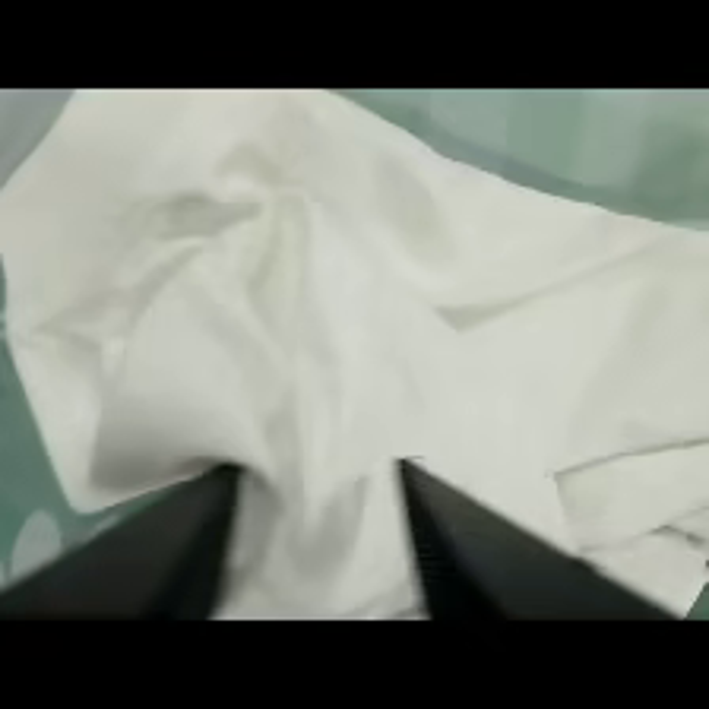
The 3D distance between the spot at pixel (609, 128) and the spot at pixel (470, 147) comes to 81 mm.
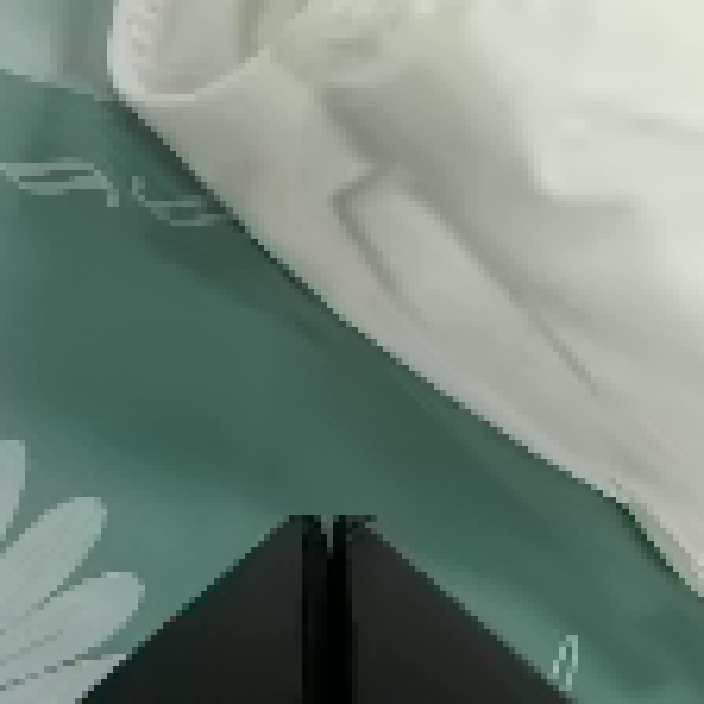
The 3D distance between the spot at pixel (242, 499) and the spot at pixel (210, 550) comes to 14 mm.
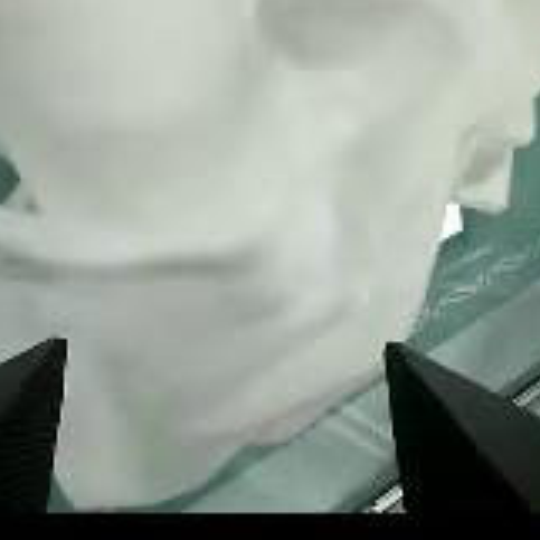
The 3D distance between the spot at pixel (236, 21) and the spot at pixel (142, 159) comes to 59 mm.
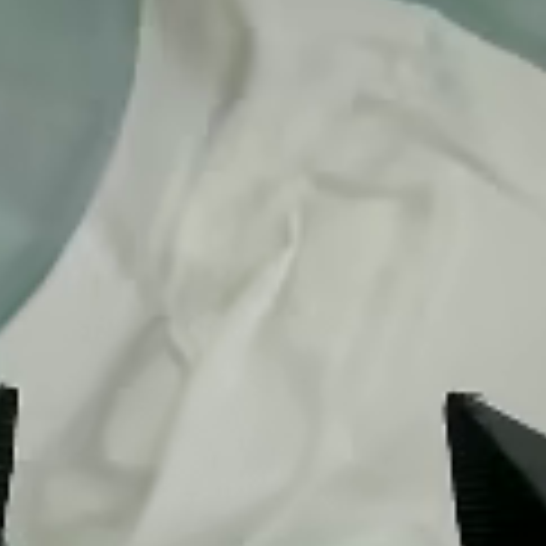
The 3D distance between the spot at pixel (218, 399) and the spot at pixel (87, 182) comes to 78 mm.
